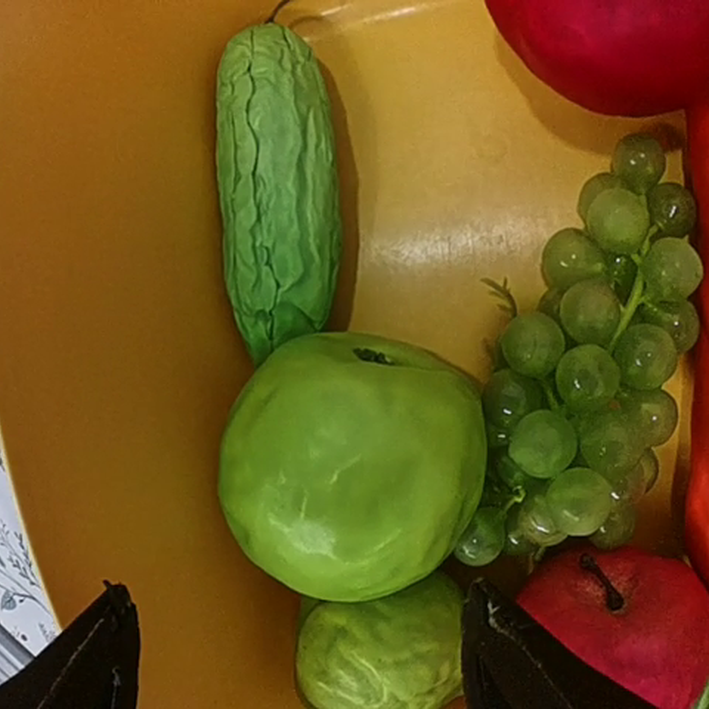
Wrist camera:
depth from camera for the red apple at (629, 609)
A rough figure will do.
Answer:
It's about 11 centimetres away.
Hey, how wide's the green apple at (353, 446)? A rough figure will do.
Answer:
It's about 7 centimetres across.
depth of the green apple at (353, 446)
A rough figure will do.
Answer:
Maybe 11 centimetres.
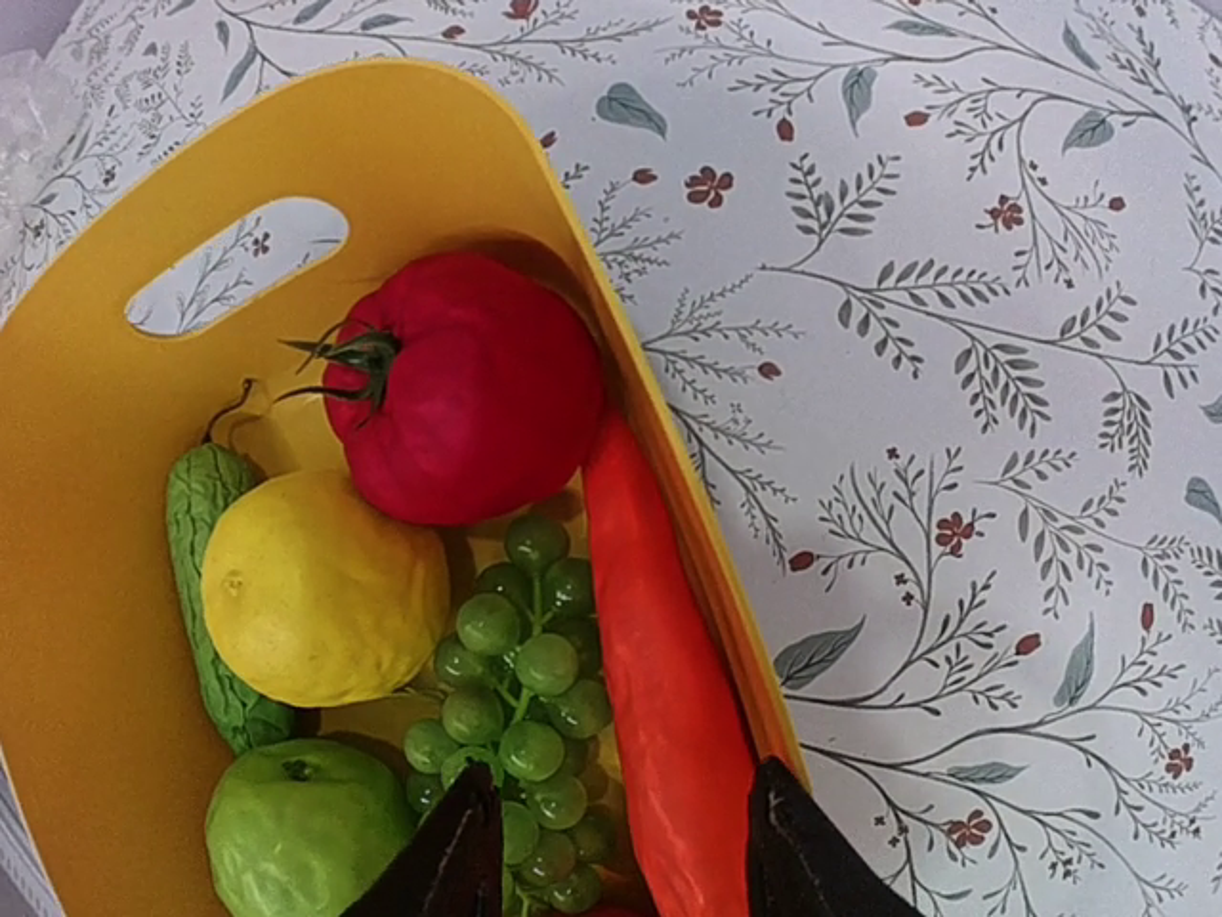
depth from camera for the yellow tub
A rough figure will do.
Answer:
It's about 14 centimetres away.
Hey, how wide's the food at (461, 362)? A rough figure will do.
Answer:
It's about 7 centimetres across.
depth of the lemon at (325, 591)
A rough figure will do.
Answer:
Maybe 15 centimetres.
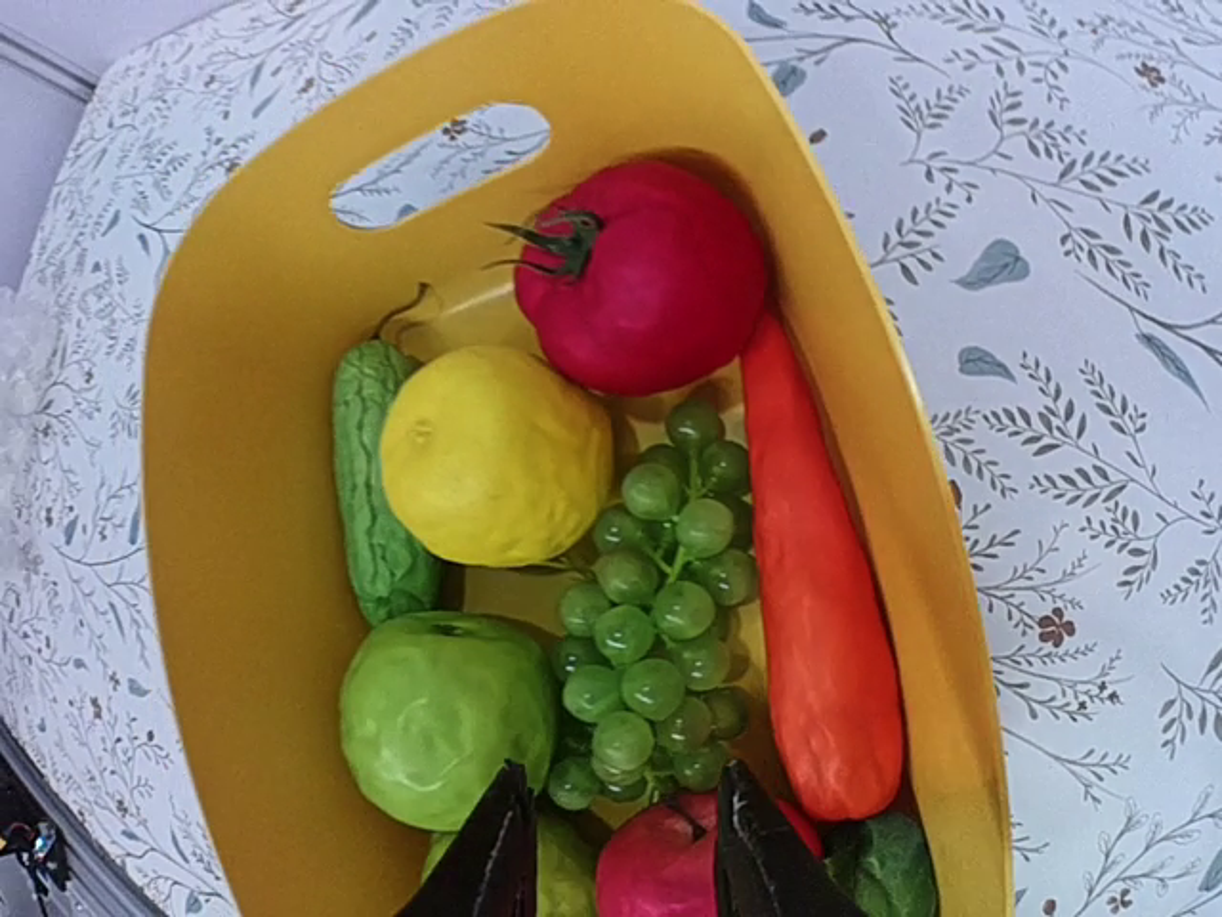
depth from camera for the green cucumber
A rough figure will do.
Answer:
It's about 23 centimetres away.
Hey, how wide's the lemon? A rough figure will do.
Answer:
It's about 7 centimetres across.
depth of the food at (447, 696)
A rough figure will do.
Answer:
Maybe 18 centimetres.
